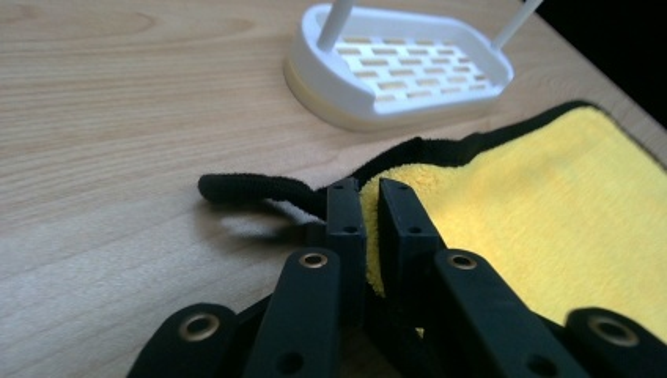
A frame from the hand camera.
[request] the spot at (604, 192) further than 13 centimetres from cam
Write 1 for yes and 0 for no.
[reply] 1
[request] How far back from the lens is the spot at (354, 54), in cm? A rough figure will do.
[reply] 19
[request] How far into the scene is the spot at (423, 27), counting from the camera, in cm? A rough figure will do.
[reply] 23
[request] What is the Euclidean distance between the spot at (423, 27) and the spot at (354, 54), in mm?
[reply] 72
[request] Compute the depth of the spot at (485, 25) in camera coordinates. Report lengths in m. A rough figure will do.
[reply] 0.35
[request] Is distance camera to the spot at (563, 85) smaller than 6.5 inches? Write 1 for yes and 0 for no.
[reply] 0
